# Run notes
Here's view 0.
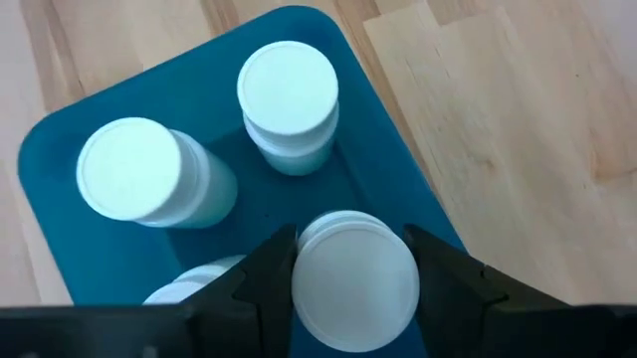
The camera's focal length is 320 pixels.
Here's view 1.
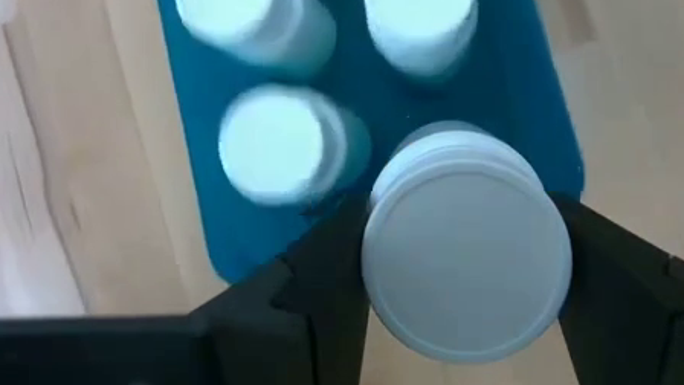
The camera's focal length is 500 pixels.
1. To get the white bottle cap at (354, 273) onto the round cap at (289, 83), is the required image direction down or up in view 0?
up
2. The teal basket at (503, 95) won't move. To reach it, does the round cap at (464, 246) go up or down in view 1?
up
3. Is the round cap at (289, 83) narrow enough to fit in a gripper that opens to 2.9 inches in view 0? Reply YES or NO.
YES
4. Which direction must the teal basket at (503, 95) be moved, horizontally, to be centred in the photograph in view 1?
left
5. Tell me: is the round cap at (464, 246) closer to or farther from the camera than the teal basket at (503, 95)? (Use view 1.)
closer
